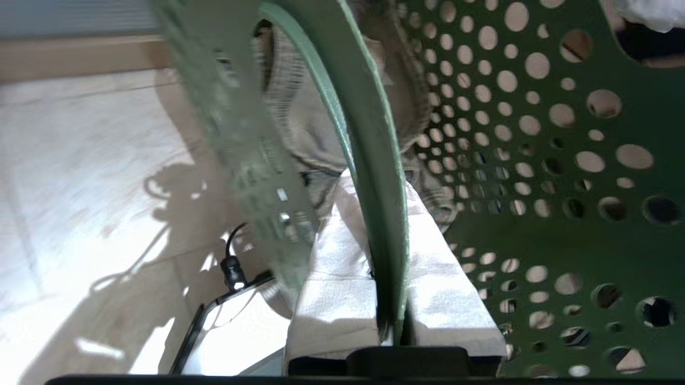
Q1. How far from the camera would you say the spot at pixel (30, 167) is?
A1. 604 mm

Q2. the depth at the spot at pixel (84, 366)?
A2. 570 mm

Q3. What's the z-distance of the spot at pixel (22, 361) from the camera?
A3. 555 mm

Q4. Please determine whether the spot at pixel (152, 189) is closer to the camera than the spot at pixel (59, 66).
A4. no

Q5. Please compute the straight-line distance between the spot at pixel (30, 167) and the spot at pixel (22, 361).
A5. 318 mm

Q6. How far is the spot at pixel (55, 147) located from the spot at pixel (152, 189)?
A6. 173 mm

